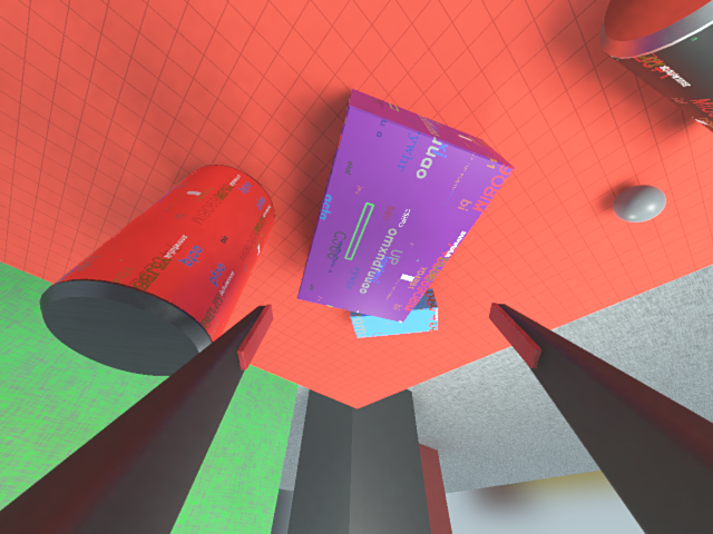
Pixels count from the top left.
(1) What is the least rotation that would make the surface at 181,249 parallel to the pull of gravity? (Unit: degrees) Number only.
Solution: 0
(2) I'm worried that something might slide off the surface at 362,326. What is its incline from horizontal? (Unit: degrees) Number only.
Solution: 0
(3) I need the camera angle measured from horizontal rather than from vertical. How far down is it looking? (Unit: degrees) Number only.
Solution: 49
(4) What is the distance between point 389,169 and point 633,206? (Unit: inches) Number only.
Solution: 7
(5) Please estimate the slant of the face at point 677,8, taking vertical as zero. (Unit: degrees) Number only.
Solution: 0
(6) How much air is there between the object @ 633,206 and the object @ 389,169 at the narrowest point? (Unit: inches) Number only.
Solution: 4
